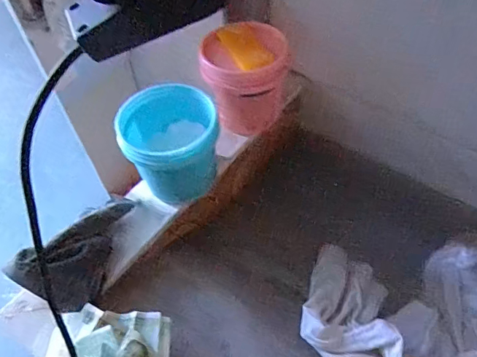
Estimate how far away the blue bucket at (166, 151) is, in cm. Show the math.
Edge pixels: (167, 83), (168, 204)
Physical span ≈ 16.1 cm
Apparent span = √((168 − 167)² + (204 − 83)²) = 121 px
Focal length ≈ 420 px
Depth = focal length × physical span ÷ apparent span = 420 × 16.1 ÷ 121 = 55.9 cm
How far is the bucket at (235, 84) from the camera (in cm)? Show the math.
Edge pixels: (243, 21), (243, 136)
Physical span ≈ 16.8 cm
Apparent span = 136 − 21 = 115 px
Depth = focal length × physical span ÷ apparent span = 420 × 16.8 ÷ 115 = 61.4 cm
